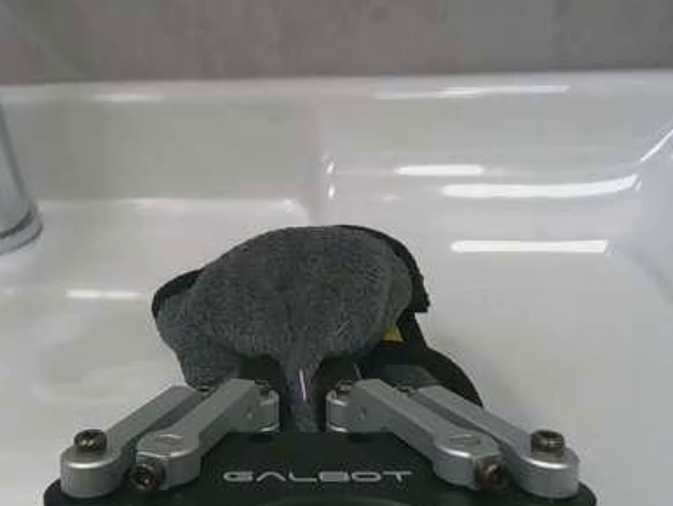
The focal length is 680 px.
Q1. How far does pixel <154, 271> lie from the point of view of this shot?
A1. 0.358 m.

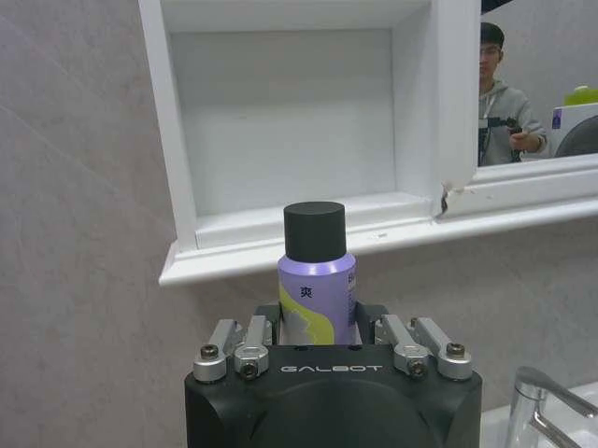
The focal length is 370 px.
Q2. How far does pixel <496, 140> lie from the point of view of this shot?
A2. 0.446 m.

